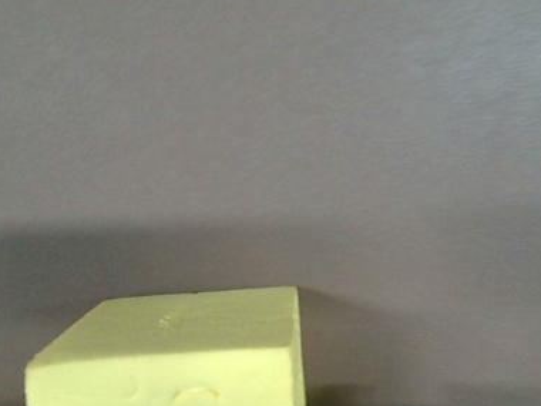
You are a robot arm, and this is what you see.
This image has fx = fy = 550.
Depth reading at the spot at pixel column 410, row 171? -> It's about 16.8 cm away.
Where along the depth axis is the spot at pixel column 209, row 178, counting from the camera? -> About 17.4 cm from the camera.
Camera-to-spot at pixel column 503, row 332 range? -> I'd estimate 17.0 cm.
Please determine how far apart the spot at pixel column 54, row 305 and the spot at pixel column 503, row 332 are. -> Close to 14.7 cm.
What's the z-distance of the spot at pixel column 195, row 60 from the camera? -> Roughly 17.2 cm.
